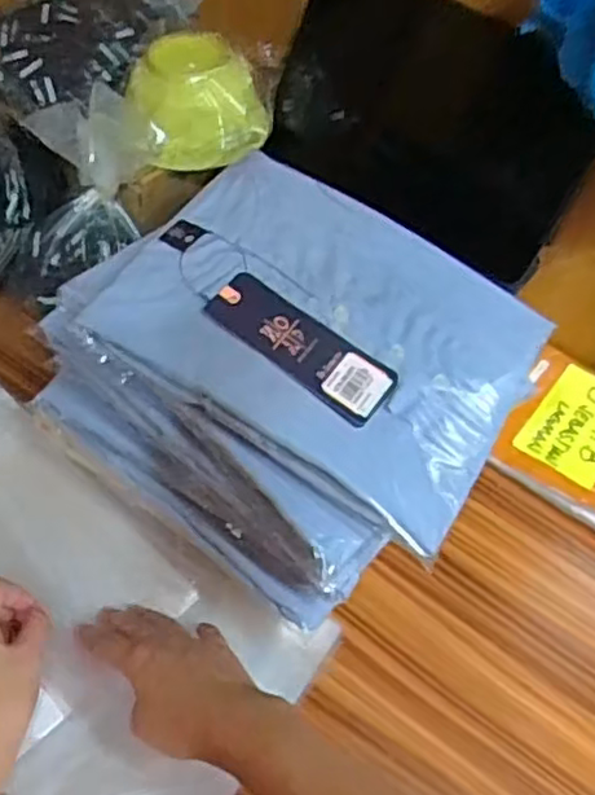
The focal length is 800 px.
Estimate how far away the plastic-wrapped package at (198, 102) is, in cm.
65.7
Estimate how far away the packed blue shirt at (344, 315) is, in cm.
51.5
